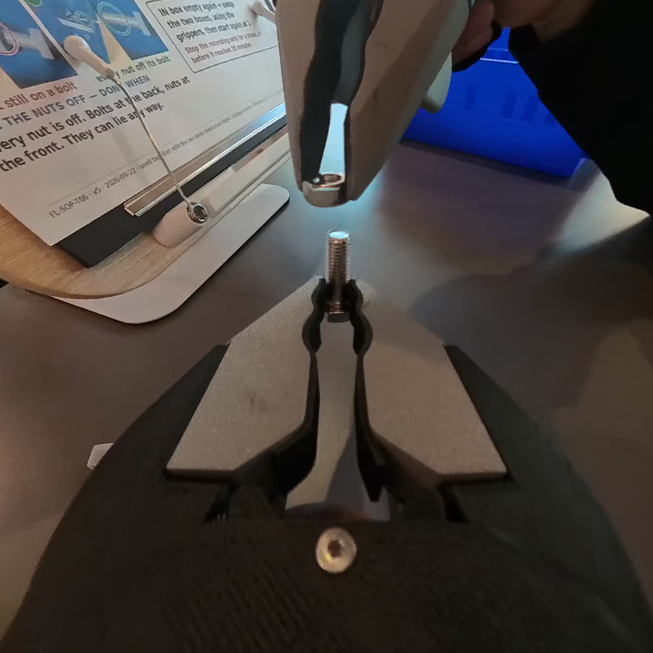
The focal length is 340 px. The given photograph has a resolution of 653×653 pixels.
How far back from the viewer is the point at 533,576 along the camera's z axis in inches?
1.88

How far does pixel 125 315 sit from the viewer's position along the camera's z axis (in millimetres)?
262

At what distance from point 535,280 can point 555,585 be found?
26.7 cm

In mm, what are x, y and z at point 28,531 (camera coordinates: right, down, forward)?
(-142, 97, 173)

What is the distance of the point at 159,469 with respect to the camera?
0.067 metres

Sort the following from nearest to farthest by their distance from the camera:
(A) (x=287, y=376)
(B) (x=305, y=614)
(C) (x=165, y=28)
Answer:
(B) (x=305, y=614) < (A) (x=287, y=376) < (C) (x=165, y=28)

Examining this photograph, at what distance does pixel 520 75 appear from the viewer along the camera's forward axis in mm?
329

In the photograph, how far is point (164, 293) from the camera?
0.276 metres

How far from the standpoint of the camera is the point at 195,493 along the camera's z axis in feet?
0.207

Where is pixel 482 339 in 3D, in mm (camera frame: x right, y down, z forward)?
(107, 8, 230)

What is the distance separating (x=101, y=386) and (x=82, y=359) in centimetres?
3.3

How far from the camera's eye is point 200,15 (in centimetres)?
22.4

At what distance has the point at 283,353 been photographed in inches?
3.68

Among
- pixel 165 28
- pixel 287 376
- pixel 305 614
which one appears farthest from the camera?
pixel 165 28

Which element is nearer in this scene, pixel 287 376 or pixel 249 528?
pixel 249 528

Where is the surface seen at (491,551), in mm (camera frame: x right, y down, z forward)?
(24, 33, 50)

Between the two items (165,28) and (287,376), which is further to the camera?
(165,28)

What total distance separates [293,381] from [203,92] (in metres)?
0.223

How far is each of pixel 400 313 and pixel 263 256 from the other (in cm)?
22.3

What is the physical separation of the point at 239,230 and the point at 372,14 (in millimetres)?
227

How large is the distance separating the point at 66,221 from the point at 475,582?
0.617ft

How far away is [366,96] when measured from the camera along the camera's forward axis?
0.336ft

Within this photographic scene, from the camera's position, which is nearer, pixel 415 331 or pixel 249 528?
pixel 249 528
